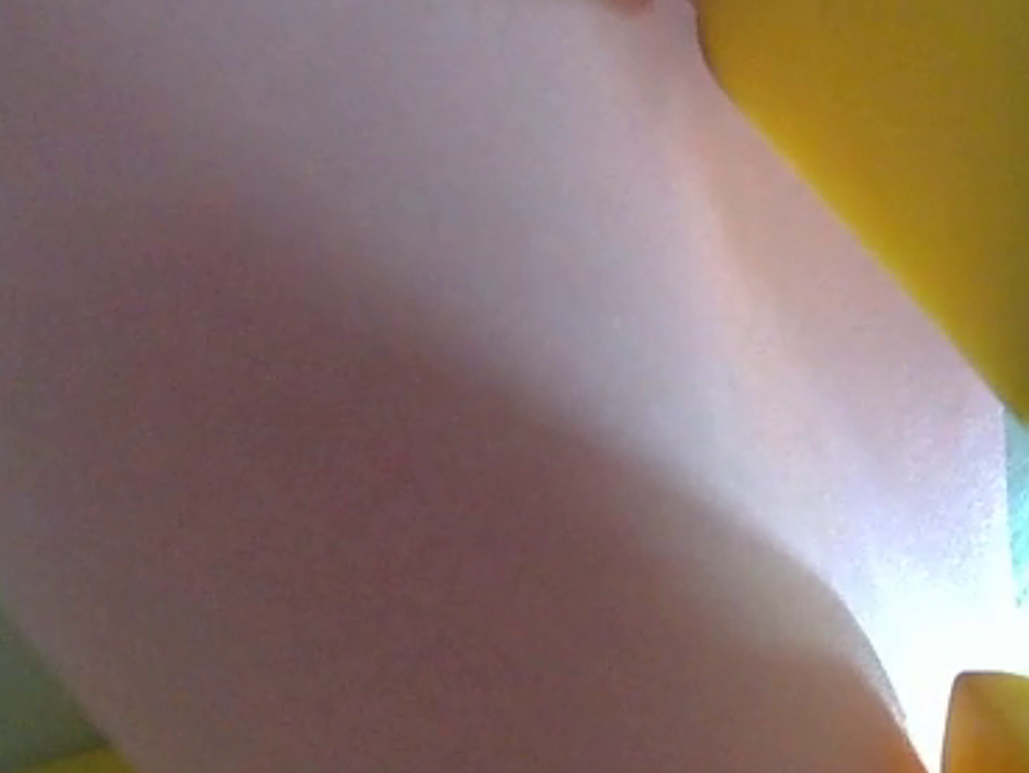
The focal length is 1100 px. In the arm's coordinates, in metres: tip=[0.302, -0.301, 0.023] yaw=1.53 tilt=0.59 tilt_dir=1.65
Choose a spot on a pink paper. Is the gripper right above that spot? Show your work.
Pink paper: at (347, 341)
Spot straight below the gripper: (674, 722)
Gap right in the image ≈ -0.023 m
Gap up in the image ≈ 0.038 m
Image right, in the arm's axes = (cos(yaw), sin(yaw)) = (cos(1.53), sin(1.53)) = (0.041, 0.999)
Image up, in the arm's axes = (-sin(yaw), cos(yaw)) = (-0.999, 0.041)
Move = gap right × image right + gap up × image up = -0.023 × (0.041, 0.999) + 0.038 × (-0.999, 0.041) = (-0.039, -0.021) m
Goal = tip + move = (0.302, -0.301) + (-0.039, -0.021) = (0.263, -0.322) m
Length of the move = √((-0.039)² + (-0.021)²) = 0.044 m
Lined up (within 0.02 m)? 0.044 ≥ 0.02, so no
